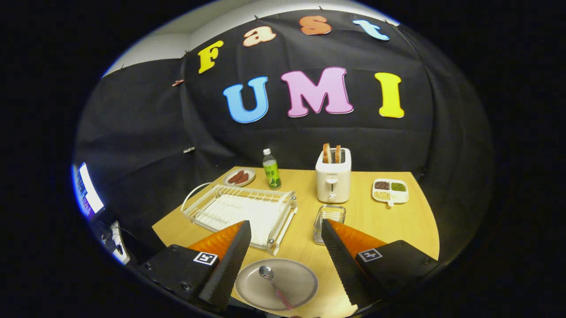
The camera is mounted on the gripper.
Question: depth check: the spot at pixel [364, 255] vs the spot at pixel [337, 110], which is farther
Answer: spot at pixel [337, 110]

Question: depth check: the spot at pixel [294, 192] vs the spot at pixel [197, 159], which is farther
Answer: spot at pixel [197, 159]

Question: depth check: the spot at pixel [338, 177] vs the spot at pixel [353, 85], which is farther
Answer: spot at pixel [353, 85]

